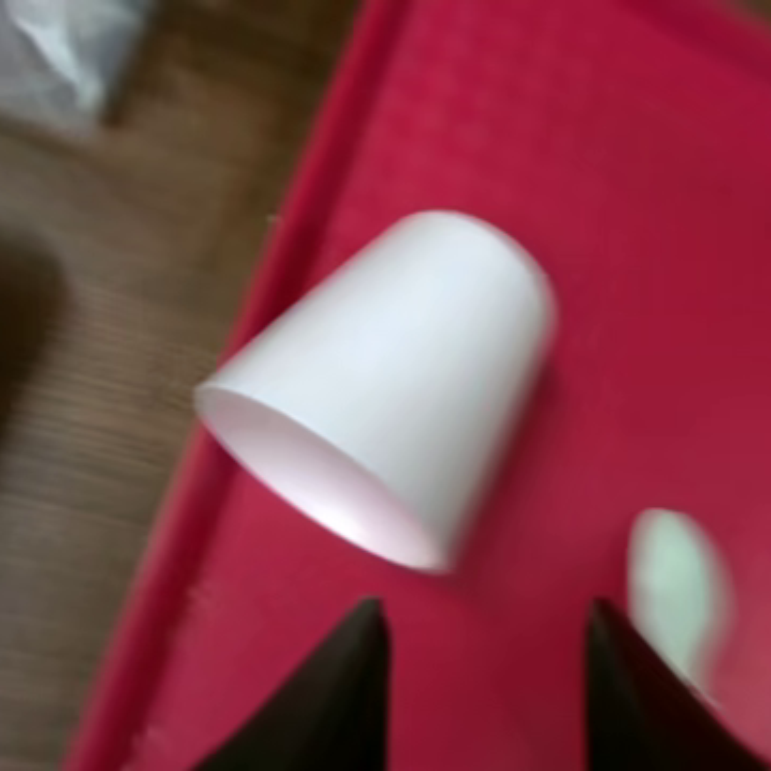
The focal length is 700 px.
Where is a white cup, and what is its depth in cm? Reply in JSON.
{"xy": [358, 407], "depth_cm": 15.7}
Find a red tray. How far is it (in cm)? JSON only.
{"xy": [739, 206], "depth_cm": 30.7}
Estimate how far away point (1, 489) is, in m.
0.191
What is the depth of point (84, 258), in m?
0.211
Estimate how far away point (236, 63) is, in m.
0.241
